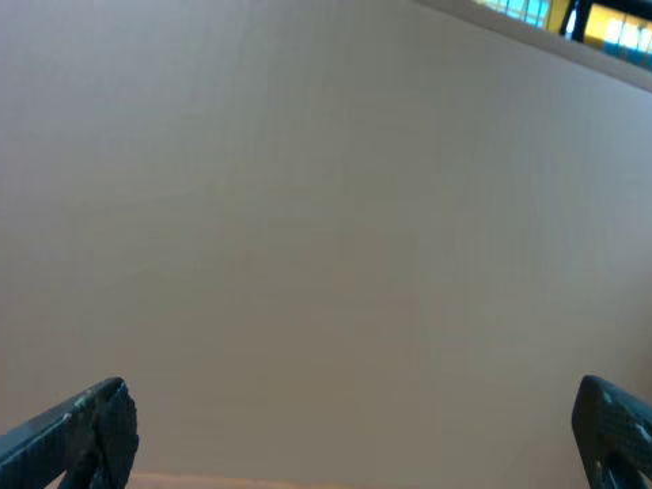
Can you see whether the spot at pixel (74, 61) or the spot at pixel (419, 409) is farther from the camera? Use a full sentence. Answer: Checking the spot at pixel (74, 61) against the spot at pixel (419, 409), the farther from the camera turns out to be the spot at pixel (419, 409).
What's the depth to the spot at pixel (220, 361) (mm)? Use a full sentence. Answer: The range from the camera to the spot at pixel (220, 361) is 629 millimetres.
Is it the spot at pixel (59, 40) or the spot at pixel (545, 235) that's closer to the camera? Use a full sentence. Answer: Of the spot at pixel (545, 235) and the spot at pixel (59, 40), the one nearer the lens is the spot at pixel (59, 40).
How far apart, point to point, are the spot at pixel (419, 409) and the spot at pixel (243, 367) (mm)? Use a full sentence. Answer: Measured point to point, the spot at pixel (419, 409) and the spot at pixel (243, 367) are 279 millimetres apart.
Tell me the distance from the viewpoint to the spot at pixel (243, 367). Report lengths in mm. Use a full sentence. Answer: The estimated depth of the spot at pixel (243, 367) from the camera is 635 millimetres.
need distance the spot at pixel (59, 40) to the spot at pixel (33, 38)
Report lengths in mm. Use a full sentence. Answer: The actual distance between the spot at pixel (59, 40) and the spot at pixel (33, 38) is close to 29 millimetres.
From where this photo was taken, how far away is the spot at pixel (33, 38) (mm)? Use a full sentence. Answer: From the lens, the spot at pixel (33, 38) is about 567 millimetres away.
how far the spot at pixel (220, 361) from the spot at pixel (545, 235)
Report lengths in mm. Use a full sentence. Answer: Measured point to point, the spot at pixel (220, 361) and the spot at pixel (545, 235) are 539 millimetres apart.
